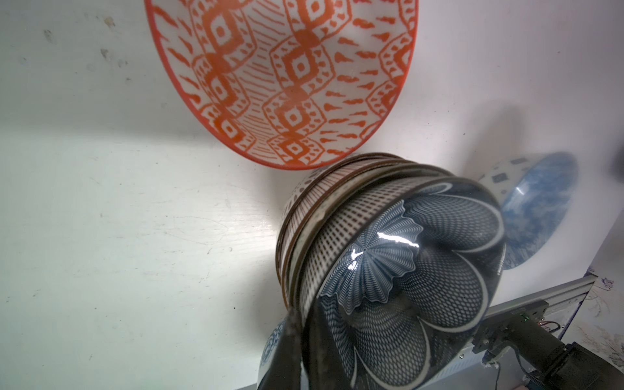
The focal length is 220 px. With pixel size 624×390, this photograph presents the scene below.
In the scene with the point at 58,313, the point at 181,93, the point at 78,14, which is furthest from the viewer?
the point at 58,313

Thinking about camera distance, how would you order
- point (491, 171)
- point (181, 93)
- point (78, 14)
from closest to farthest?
point (181, 93) → point (78, 14) → point (491, 171)

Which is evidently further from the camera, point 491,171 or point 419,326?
point 491,171

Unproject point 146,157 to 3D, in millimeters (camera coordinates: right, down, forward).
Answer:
(-102, -21, 138)

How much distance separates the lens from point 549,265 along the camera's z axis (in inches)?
16.16

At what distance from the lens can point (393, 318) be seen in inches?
5.53

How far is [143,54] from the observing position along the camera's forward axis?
0.121 meters

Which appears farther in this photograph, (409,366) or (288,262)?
(409,366)

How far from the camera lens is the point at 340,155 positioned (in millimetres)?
119

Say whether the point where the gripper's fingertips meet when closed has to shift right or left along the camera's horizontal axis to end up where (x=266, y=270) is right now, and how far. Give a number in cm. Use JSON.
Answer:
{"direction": "left", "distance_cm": 3.8}

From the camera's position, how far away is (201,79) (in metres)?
0.102

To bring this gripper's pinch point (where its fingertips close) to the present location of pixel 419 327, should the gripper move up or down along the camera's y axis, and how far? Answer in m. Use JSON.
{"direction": "down", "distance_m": 0.028}

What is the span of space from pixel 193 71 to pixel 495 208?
0.494ft

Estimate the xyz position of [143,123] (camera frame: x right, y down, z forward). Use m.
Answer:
(-0.099, -0.039, 0.131)

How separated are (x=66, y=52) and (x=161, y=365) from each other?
226mm

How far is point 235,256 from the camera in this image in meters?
0.182

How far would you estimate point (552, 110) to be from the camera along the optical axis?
0.257 meters

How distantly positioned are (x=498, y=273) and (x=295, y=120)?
142mm

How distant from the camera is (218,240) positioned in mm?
173

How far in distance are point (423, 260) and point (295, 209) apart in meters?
0.092

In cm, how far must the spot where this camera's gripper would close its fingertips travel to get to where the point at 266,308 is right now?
13.5

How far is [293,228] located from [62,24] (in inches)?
5.81

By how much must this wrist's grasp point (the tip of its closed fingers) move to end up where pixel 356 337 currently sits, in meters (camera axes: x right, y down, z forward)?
(0.029, 0.033, 0.038)

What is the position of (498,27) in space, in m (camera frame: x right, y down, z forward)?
(0.169, -0.137, 0.193)

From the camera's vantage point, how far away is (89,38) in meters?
0.112

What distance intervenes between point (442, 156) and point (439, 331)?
15.6 centimetres

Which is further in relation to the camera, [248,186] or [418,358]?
[248,186]
